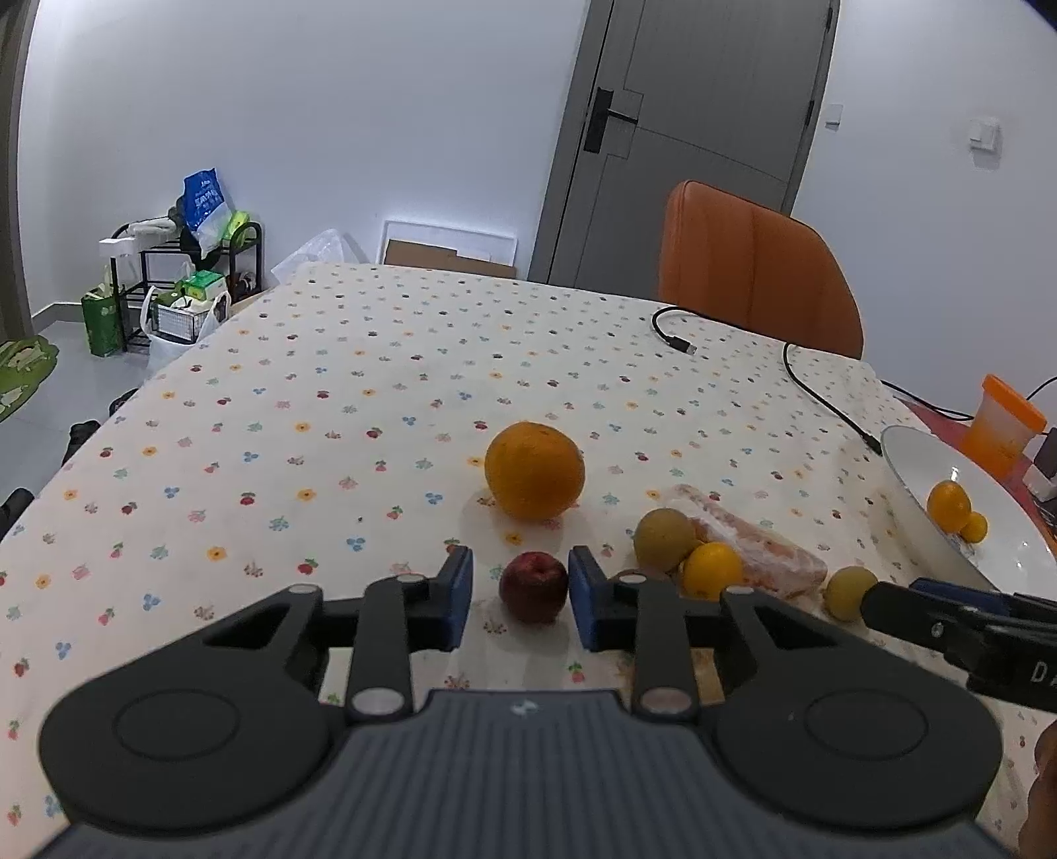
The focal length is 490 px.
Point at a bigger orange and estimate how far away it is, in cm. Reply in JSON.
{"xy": [534, 466], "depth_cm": 19.2}
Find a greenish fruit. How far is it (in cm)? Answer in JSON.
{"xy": [666, 538], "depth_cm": 18.7}
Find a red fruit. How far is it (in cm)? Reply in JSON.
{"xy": [534, 583], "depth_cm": 15.6}
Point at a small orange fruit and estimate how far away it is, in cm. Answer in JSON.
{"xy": [941, 496], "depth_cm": 24.7}
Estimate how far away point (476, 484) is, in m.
0.221
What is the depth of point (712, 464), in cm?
27.3
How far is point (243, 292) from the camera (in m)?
1.497
